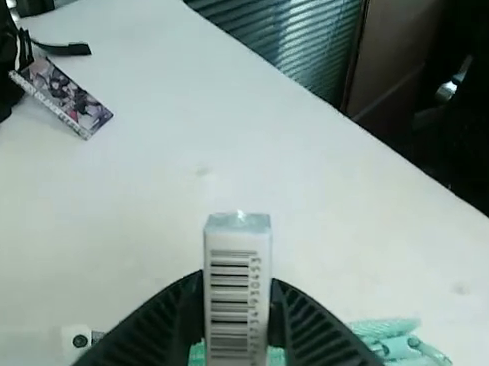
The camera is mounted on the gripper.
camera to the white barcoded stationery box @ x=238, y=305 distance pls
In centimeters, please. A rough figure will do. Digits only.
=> 12
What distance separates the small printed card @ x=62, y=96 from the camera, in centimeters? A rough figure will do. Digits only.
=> 47
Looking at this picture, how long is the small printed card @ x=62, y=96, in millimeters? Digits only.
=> 94
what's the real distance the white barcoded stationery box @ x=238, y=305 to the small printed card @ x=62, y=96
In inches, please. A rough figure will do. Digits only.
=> 17
